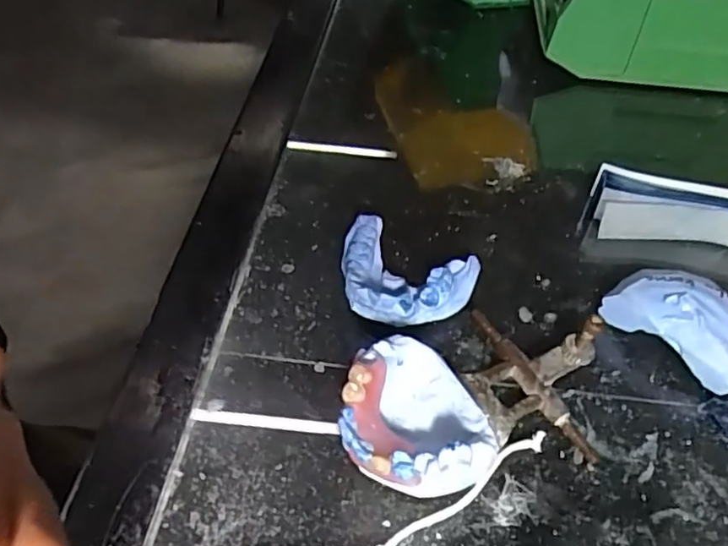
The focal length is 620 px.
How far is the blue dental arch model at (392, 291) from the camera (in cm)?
27.6
